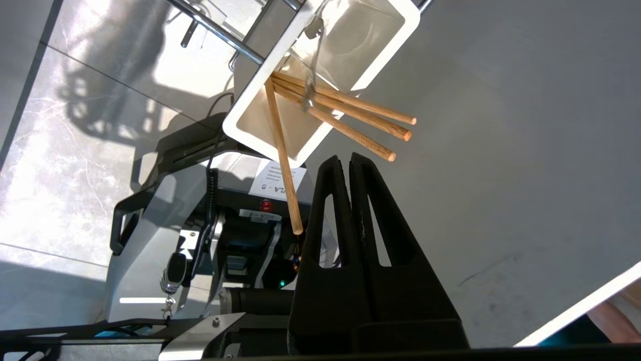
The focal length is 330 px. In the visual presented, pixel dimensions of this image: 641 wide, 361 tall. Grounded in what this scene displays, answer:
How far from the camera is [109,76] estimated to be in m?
0.732

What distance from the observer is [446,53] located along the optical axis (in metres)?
0.289

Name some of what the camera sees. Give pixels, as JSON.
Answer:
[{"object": "thin metal spoon", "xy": [311, 69]}]

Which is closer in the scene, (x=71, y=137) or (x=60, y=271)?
(x=71, y=137)

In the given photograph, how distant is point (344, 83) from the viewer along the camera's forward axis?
270 millimetres

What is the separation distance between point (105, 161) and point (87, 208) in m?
0.175

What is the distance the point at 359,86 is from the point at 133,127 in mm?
743

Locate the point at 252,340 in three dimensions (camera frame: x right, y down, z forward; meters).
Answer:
(-0.092, 0.212, 0.450)

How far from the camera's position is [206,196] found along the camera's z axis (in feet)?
2.232

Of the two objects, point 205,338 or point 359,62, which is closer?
point 359,62

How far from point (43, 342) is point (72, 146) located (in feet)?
1.967

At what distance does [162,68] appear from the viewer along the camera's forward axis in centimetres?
74.4

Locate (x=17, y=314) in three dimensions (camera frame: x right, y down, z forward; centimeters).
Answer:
(-100.7, 42.4, 109.1)

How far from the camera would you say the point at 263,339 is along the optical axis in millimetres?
458

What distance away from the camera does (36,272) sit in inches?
39.57

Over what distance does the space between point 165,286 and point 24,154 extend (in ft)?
2.031

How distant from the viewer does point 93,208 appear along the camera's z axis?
3.024 ft

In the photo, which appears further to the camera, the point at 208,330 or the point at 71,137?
the point at 71,137
